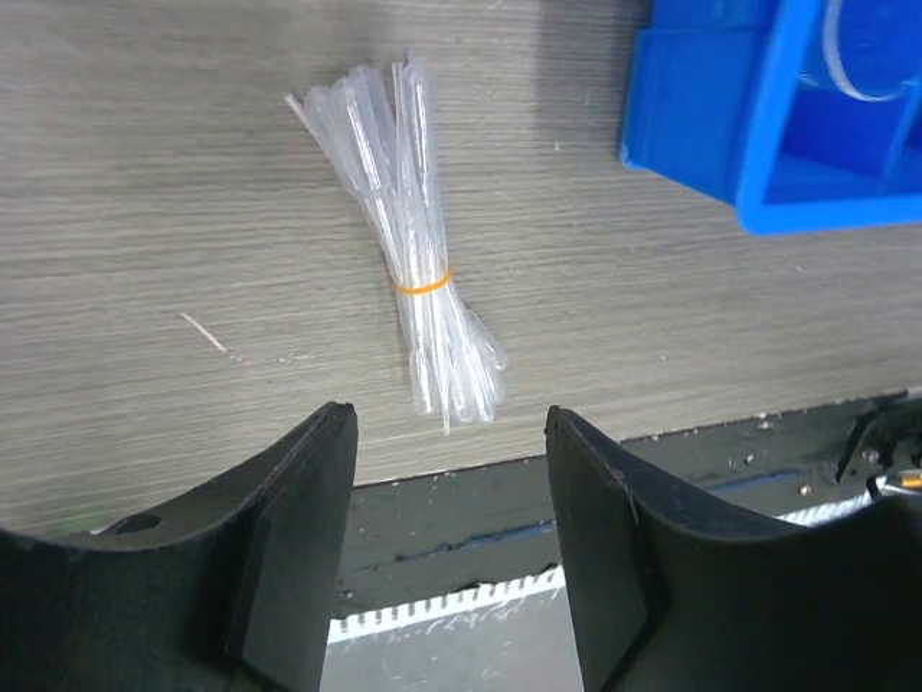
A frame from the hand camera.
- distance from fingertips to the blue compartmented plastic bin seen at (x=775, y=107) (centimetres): 13.4
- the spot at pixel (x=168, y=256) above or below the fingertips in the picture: above
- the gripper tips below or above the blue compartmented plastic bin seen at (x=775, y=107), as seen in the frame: below
